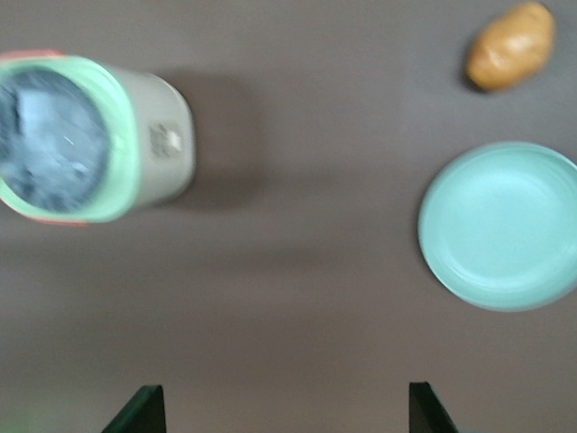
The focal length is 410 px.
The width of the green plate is 20 cm.
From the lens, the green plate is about 49 cm away.
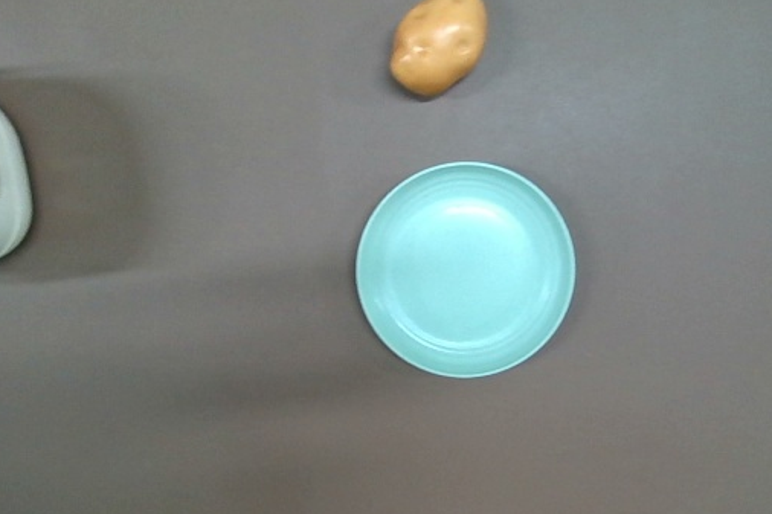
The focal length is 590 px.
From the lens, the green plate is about 54 cm away.
